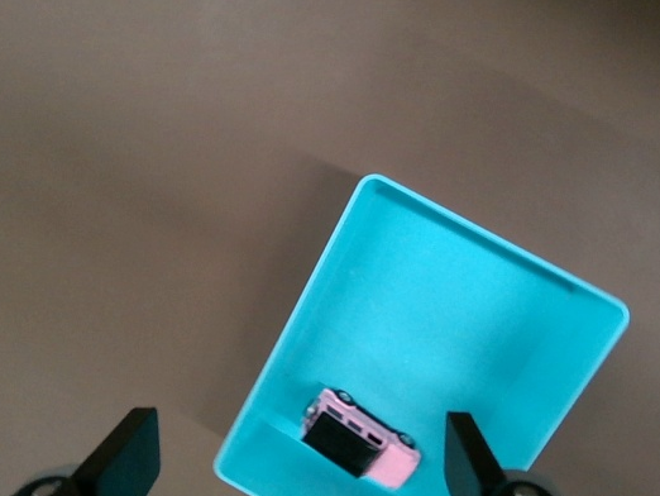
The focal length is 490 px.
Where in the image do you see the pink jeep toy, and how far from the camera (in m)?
(360,438), 0.489 m

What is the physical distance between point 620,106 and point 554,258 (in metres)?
0.154

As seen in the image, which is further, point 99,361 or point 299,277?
point 99,361

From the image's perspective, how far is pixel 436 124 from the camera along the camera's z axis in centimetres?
47.8

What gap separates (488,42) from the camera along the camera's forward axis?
0.459m

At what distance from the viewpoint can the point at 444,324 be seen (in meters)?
0.504

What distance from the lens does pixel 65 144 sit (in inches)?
21.50

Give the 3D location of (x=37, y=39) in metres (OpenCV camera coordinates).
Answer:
(-0.320, -0.227, 0.533)

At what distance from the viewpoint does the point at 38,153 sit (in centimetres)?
55.3

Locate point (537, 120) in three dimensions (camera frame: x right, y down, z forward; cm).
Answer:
(19.9, -12.2, 46.2)

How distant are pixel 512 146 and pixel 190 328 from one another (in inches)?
15.50

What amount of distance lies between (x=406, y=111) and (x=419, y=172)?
6.1 centimetres

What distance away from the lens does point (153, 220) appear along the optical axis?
0.542 meters

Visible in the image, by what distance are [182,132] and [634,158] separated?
1.479 ft

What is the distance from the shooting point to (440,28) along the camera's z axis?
46.4 centimetres

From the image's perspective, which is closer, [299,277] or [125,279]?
[299,277]

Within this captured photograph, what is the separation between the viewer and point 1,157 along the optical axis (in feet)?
1.842

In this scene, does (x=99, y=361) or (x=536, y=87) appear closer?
(x=536, y=87)

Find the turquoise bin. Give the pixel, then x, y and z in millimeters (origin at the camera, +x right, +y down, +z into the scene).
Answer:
(462, 318), at (135, 72, 500)
